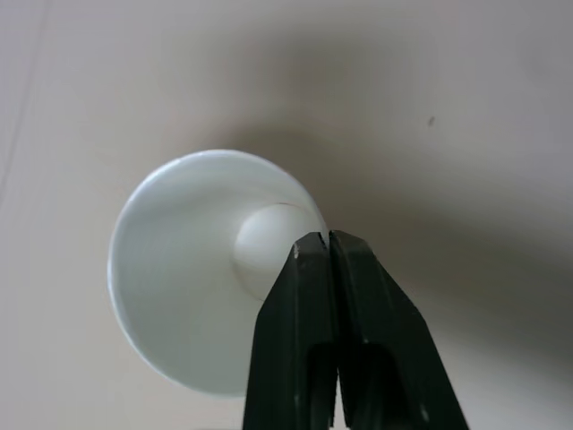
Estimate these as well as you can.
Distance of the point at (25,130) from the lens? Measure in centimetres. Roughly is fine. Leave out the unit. 26
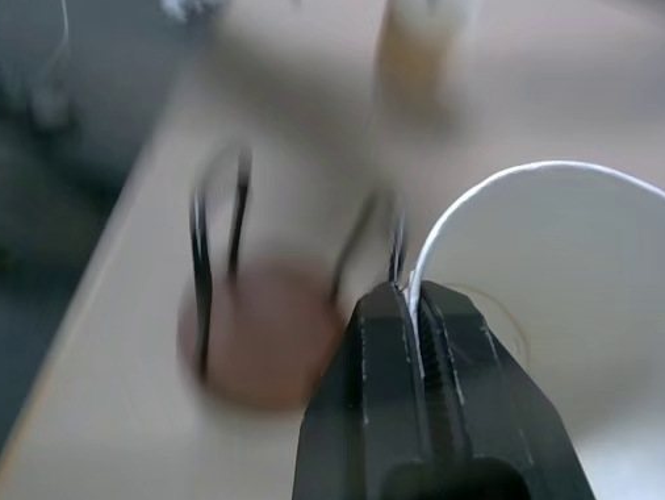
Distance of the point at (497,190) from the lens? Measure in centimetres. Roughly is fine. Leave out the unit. 9
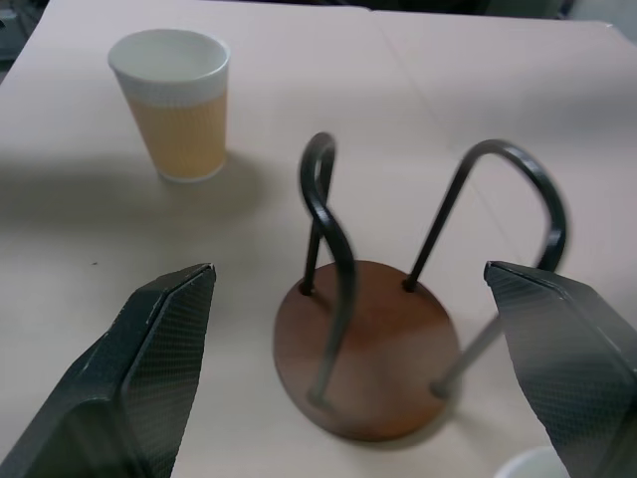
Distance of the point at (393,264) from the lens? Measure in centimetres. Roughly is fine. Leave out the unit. 26
